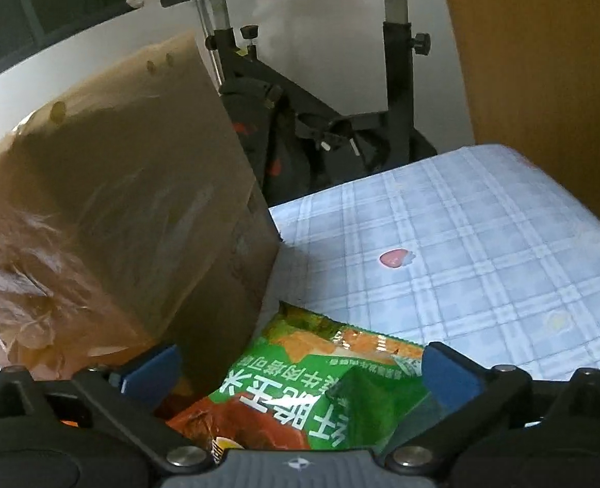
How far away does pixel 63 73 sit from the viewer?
104.4cm

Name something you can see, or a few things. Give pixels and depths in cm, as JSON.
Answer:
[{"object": "green bag", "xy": [333, 404], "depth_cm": 15.3}, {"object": "wooden panel", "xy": [560, 37], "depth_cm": 33.7}, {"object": "light blue checked cloth", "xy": [483, 244], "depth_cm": 29.3}, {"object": "exercise bike", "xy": [400, 84], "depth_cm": 85.7}]

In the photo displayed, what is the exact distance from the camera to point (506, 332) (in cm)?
21.9

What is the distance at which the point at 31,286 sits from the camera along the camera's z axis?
0.184 meters

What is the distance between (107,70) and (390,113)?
847 millimetres

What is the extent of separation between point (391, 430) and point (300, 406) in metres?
0.048

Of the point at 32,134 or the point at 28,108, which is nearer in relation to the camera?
the point at 32,134

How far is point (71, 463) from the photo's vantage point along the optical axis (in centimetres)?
4.7

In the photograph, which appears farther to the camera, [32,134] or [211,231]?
[211,231]

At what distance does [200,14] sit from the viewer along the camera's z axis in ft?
4.556

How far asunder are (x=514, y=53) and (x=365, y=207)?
0.941 feet

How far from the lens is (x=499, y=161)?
393mm

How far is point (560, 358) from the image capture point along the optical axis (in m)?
0.186

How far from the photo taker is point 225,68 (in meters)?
1.155

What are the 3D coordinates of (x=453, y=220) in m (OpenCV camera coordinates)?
(0.141, -0.022, 0.334)

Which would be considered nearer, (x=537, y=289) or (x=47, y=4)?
(x=537, y=289)

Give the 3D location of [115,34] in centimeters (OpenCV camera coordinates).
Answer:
(-68.2, -78.0, 115.6)

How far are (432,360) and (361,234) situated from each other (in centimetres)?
25.9
